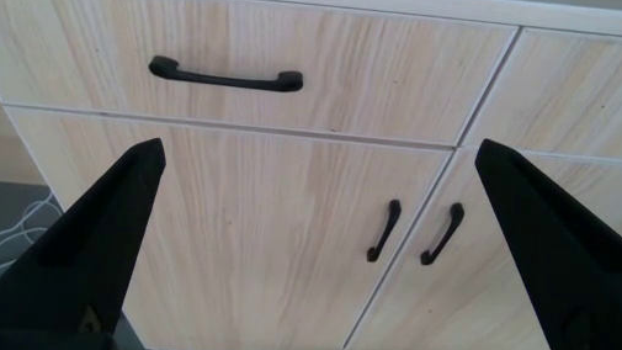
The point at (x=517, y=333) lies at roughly 76.8cm from the camera.
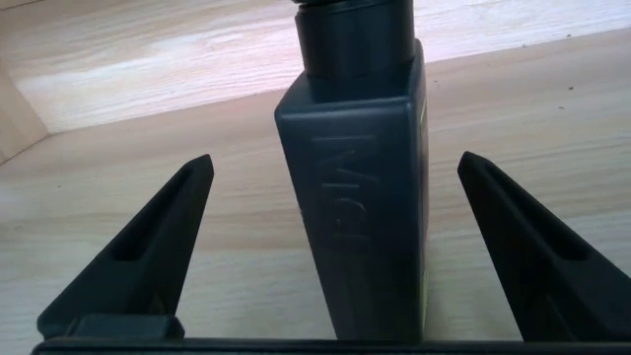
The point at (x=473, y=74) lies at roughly 33.5cm from the camera.
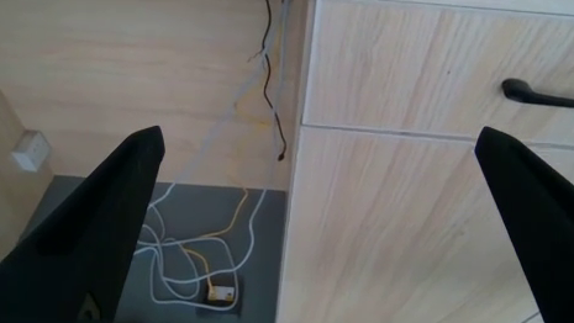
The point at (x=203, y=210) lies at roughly 126.1cm from the camera.
